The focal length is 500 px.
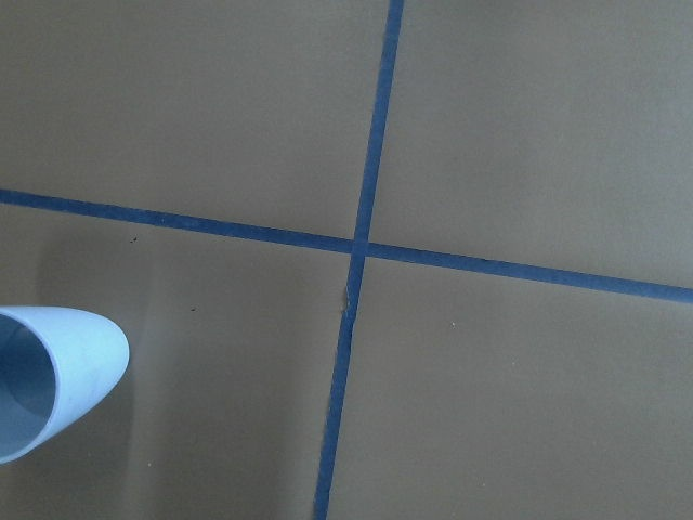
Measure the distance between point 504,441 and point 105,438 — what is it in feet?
0.92

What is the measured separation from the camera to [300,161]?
357 millimetres

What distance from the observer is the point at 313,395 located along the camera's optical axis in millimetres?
353

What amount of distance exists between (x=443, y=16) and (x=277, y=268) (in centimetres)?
21.6

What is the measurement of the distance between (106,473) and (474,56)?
0.40 meters

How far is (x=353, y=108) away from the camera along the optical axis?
358 mm

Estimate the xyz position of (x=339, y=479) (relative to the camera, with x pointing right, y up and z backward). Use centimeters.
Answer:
(-0.6, -15.5, -35.1)

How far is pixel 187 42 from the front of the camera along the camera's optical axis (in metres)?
0.36

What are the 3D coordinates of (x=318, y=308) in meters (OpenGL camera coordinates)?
(-0.020, -0.035, -0.354)

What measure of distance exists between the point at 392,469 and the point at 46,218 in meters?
0.30

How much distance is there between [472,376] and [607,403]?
97mm

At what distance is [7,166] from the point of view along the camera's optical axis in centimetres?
35.9

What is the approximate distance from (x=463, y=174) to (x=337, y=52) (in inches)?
4.97

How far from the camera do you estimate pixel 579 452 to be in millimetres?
350

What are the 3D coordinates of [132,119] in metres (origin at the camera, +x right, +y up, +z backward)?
(-0.154, 0.099, -0.359)

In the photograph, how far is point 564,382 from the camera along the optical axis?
0.35 metres

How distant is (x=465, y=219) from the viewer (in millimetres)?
355

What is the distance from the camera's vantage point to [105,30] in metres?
0.36
